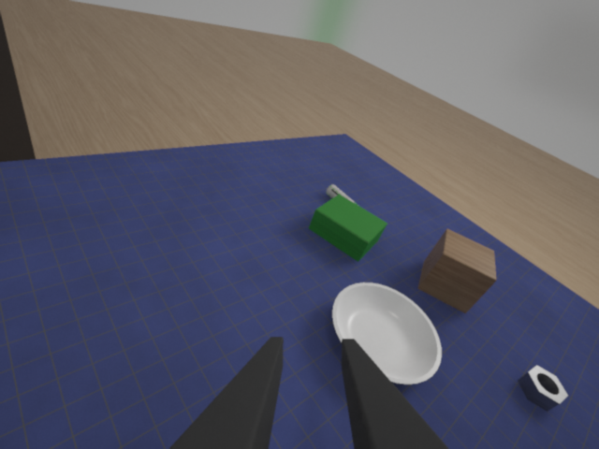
Which is farther from the spot the photo was taken from, the bowl near x=388, y=331 or the block near x=347, y=226?
the block
depth from camera for pixel x=216, y=284
(Unit: meters)
0.259 metres
How far from the camera would you say the nut near x=538, y=393 is? (Unit: meters)
0.246 metres
depth of the cube near x=458, y=271
(Unit: meters)
0.292 metres
What's the camera-distance offset of pixel x=284, y=155 beyond pixel x=540, y=310? (Unit: meters)
0.117 metres
